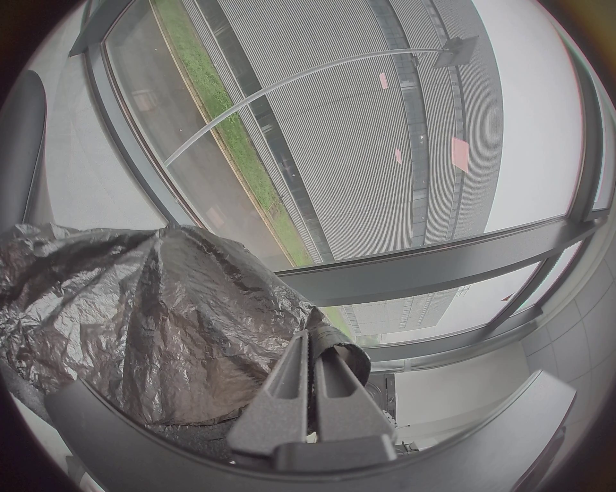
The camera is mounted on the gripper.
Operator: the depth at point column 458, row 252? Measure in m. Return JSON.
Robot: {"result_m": 0.53}
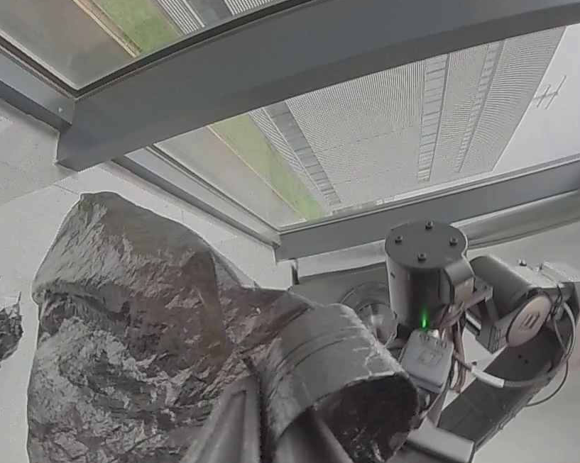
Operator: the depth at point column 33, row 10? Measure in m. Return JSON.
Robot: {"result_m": 0.46}
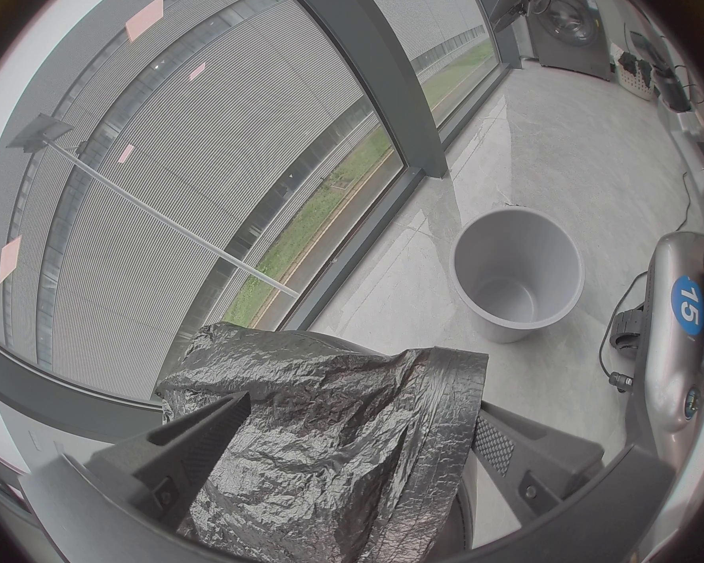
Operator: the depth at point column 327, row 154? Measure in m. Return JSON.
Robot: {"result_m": 0.58}
